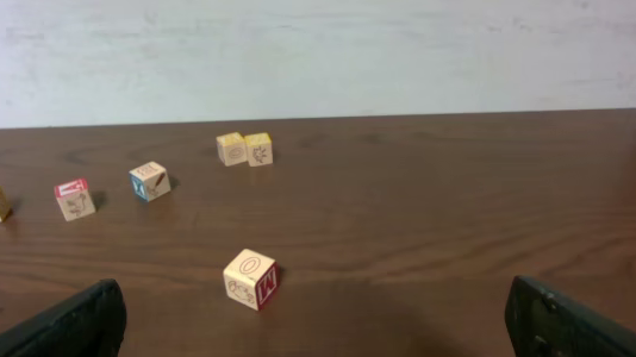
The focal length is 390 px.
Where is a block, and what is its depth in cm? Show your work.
Location: (251, 273)
Endpoints: (228, 267), (275, 290)
Span in the image = sqrt((275 - 228)^2 + (290 - 267)^2) = 52 px
Physical span: about 4.2 cm
Depth = focal length * physical span / span in the image = 390 * 4.2 / 52 = 31.5 cm
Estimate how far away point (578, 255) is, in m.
0.332
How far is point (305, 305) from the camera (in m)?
0.300
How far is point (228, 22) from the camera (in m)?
0.526
